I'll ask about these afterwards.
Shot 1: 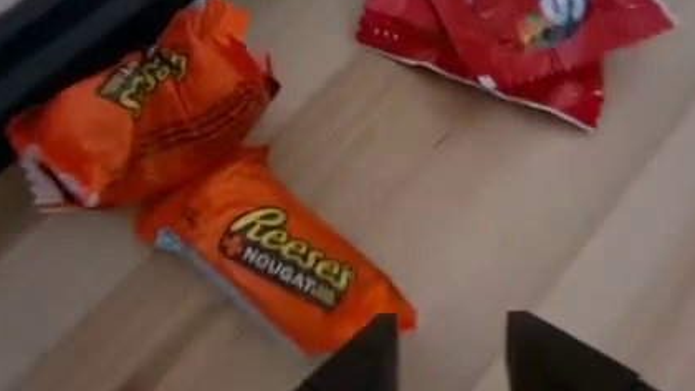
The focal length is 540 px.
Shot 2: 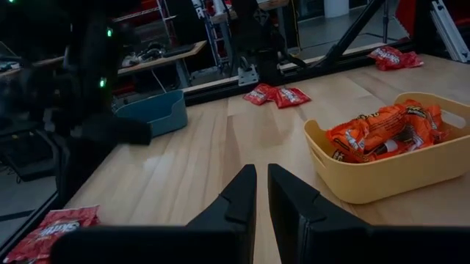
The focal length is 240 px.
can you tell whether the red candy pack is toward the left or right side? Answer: right
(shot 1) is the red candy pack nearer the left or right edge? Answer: right
